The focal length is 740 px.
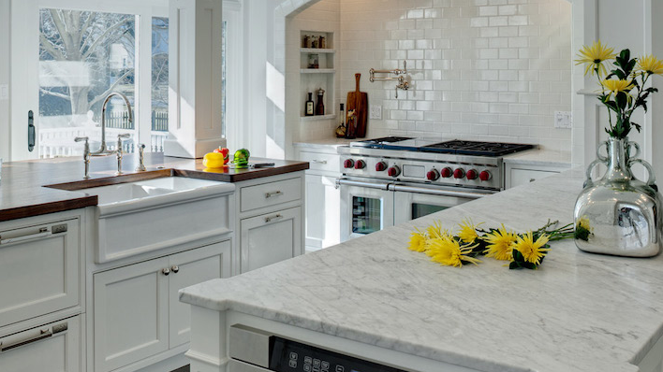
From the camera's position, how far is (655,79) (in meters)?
3.16

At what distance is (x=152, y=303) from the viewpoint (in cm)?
365

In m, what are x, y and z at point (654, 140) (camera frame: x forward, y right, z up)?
(3.15, 1.38, 0.19)

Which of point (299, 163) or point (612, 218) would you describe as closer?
point (612, 218)

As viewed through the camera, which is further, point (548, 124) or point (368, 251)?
point (548, 124)

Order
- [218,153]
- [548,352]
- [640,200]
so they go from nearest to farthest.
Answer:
1. [548,352]
2. [640,200]
3. [218,153]

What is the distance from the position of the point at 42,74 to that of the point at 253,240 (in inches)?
110

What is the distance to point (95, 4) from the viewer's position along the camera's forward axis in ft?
20.4

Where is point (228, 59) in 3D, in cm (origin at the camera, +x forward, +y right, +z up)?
(740, -103, 127)

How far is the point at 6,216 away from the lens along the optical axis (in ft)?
9.54

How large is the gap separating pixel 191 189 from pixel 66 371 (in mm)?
1097

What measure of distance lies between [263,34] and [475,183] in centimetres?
324

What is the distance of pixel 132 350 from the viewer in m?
3.56

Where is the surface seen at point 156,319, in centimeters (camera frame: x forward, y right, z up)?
(368, -85, -65)

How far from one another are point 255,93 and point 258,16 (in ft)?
2.55

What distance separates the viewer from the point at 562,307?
1.71 meters

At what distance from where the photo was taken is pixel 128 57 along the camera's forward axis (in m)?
6.52

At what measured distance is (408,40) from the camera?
6095mm

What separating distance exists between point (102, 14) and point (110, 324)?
367 centimetres

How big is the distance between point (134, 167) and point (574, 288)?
9.86ft

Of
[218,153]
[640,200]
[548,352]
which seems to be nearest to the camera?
[548,352]

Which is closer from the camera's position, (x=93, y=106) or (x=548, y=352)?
(x=548, y=352)

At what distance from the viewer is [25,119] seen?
19.2 feet
